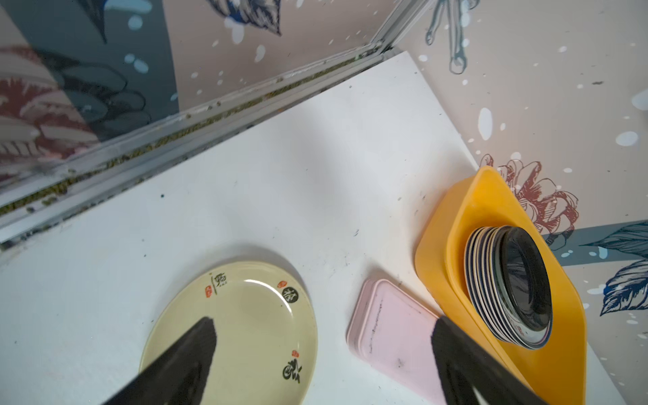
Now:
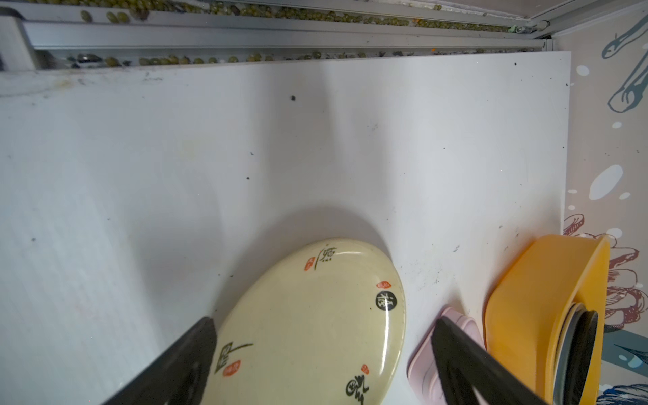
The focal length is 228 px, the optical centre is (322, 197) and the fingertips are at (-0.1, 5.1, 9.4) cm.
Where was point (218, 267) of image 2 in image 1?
[140, 318]
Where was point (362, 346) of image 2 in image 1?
[286, 336]
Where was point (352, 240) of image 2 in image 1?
[235, 263]
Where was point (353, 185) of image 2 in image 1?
[232, 227]
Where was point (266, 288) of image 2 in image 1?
[174, 319]
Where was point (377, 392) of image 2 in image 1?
[308, 368]
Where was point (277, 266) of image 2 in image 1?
[176, 303]
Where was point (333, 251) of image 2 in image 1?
[224, 276]
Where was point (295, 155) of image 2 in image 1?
[176, 228]
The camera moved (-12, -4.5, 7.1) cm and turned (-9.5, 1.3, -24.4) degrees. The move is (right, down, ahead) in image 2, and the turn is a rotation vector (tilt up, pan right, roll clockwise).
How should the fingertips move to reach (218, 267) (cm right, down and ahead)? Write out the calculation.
Match in image 1: (140, 318)
Lens distortion: small
Corrected for the turn = (140, 318) rotated by (9.5, -1.3, 24.4) degrees = (114, 194)
Shift in x = 114 - 218 = -104 px
Pixels from centre = 114 - 322 = -208 px
Depth = (focal length * move right - pixels from centre * move ahead) / shift = (228 * (-12) - (-208) * 7.1) / (-104) = (-2736 - (-1476.8)) / (-104) = -1259.2 / (-104) = 12.1 cm
Right of the camera ≈ -5.6 cm
Down from the camera ≈ 3.5 cm
From the fingertips = (right, down, depth) - fingertips = (-5.6, 3.5, 12.1) - (-0.1, 5.1, 9.4) = (-5.5, -1.6, 2.7) cm
Between the fingers? no
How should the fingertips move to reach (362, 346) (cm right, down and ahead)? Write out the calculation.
Match in image 1: (286, 336)
Lens distortion: small
Corrected for the turn = (286, 336) rotated by (9.5, -1.3, 24.4) degrees = (241, 265)
Shift in x = 241 - 362 = -121 px
Pixels from centre = 241 - 322 = -81 px
Depth = (focal length * move right - pixels from centre * move ahead) / shift = (228 * (-12) - (-81) * 7.1) / (-121) = (-2736 - (-575.1)) / (-121) = -2160.9 / (-121) = 17.9 cm
Right of the camera ≈ 3.1 cm
Down from the camera ≈ 10.9 cm
From the fingertips = (right, down, depth) - fingertips = (3.1, 10.9, 17.9) - (-0.1, 5.1, 9.4) = (3.2, 5.8, 8.5) cm
Between the fingers? no
